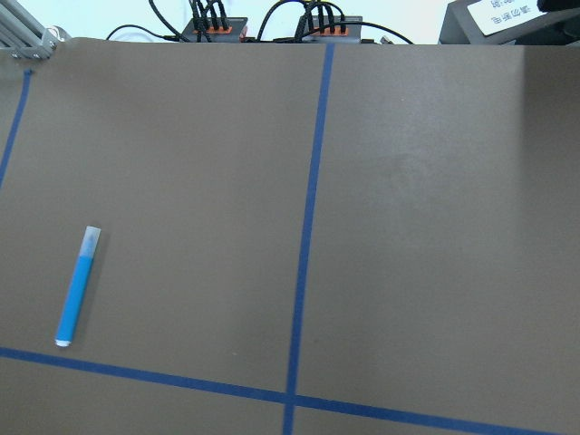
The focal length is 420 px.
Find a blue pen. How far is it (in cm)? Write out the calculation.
Pixel: (79, 280)
Endpoints: (61, 346), (93, 226)
Size in the image = √((93 − 61)² + (346 − 226)²) = 124 px
Physical size ≈ 13.5 cm
Depth = focal length × physical size / size in the image = 420 × 13.5 / 124 = 45.7 cm
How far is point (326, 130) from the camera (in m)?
0.474
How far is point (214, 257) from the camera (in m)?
0.458
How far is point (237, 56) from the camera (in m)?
0.517
